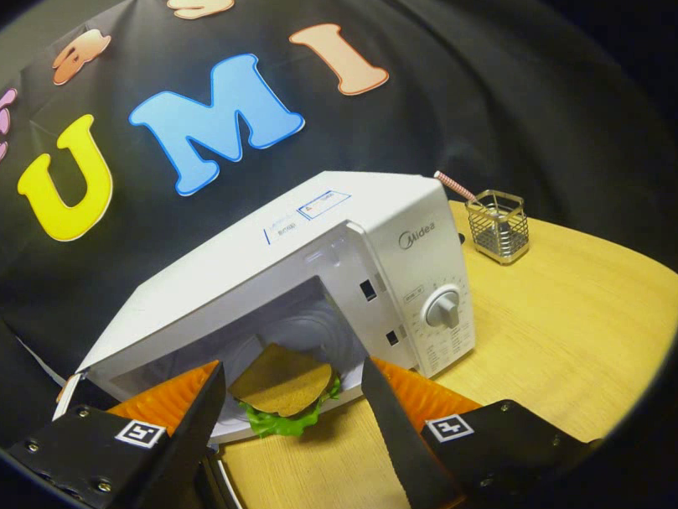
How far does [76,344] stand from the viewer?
0.485m

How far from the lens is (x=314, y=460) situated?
0.741ft

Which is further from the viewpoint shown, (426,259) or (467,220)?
(467,220)

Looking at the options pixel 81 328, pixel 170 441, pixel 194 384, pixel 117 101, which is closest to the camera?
pixel 170 441

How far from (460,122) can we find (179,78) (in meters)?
0.716

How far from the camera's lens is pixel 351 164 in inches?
24.22

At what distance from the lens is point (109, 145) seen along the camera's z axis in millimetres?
428

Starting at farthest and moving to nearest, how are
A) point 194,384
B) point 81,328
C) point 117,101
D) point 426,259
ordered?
point 81,328 > point 117,101 > point 426,259 > point 194,384

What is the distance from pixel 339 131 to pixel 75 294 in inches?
33.15

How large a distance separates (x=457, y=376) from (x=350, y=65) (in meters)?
0.754

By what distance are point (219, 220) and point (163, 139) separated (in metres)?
0.262

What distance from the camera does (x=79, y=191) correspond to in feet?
1.393

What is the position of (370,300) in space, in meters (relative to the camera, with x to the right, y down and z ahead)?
(0.024, 0.039, 0.202)

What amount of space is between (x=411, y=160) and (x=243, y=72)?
18.98 inches

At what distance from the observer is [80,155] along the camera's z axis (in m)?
0.400

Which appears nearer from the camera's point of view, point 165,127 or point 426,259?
point 426,259

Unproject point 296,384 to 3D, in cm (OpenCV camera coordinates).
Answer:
(-3.8, 14.8, 24.1)

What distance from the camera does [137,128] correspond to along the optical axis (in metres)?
0.442

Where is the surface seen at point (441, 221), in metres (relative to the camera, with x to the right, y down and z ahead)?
(0.075, -0.027, 0.190)

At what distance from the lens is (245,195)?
1.876 ft

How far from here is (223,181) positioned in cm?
54.7

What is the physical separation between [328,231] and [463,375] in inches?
10.02
